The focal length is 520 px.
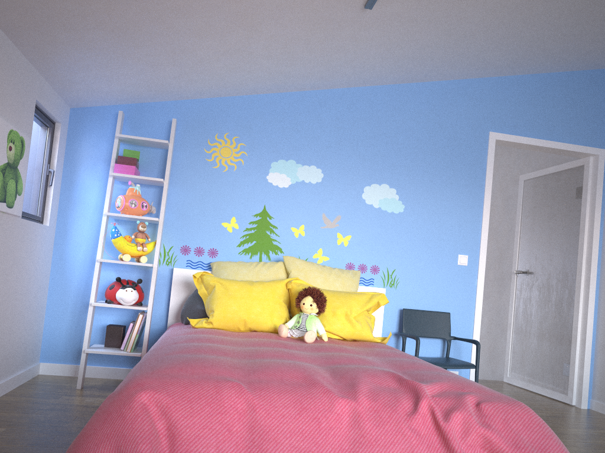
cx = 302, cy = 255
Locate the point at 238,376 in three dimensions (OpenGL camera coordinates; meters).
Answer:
(-0.23, -0.43, -1.87)

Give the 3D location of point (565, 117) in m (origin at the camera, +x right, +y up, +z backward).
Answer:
(2.15, 1.13, -4.27)

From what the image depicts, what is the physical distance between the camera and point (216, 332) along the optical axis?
2917 mm

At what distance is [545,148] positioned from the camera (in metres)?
4.28

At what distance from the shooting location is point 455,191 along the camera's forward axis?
13.4 feet

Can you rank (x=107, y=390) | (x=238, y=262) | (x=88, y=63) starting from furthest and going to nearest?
1. (x=238, y=262)
2. (x=107, y=390)
3. (x=88, y=63)

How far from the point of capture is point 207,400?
5.52 ft

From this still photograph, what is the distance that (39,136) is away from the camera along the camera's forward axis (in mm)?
3286

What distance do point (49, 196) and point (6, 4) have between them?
144 centimetres

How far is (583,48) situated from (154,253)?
342 cm

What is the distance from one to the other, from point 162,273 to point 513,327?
3.42 m

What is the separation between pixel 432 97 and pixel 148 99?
2.14 meters

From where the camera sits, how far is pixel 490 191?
4131mm

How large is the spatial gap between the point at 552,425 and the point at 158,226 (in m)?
2.96

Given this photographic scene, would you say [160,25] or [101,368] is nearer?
[160,25]

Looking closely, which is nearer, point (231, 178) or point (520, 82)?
point (231, 178)

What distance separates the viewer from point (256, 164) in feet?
12.6

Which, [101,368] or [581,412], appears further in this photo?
[581,412]

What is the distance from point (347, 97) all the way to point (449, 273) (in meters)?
1.57

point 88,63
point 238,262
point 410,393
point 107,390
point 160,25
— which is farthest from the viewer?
point 238,262

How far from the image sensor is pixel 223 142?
12.5 feet

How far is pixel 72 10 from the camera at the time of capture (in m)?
2.38

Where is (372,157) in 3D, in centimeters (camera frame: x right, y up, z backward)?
(53, 75, -399)
